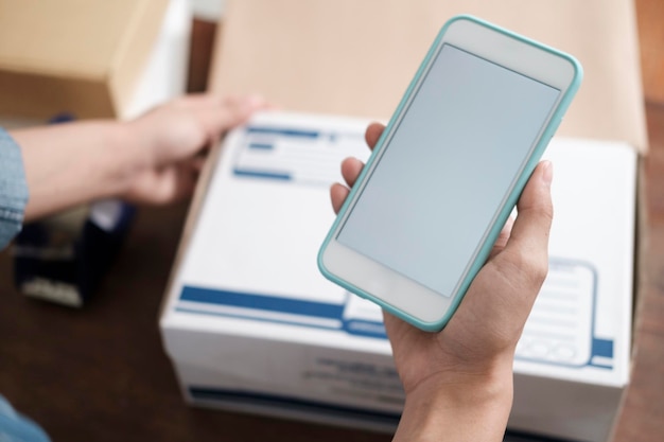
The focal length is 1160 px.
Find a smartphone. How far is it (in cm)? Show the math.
Location: (448, 170)
Edge pixels: (373, 301), (526, 38)
Size in pixels = √((526 − 373)² + (301 − 38)²) = 304 px
Real size ≈ 13.7 cm
Depth = focal length × real size ÷ size in pixels = 1160 × 13.7 ÷ 304 = 52.3 cm
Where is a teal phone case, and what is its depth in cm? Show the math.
Location: (510, 197)
Edge pixels: (383, 307), (536, 42)
Size in pixels = √((536 − 383)² + (307 − 42)²) = 306 px
Real size ≈ 13.3 cm
Depth = focal length × real size ÷ size in pixels = 1160 × 13.3 ÷ 306 = 50.4 cm
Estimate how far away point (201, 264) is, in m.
0.593
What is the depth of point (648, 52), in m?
0.695
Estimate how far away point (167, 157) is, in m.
0.671
